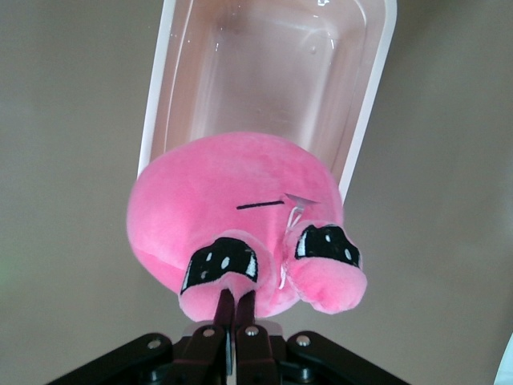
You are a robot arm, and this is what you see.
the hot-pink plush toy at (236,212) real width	14 cm
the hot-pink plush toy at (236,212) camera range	19 cm
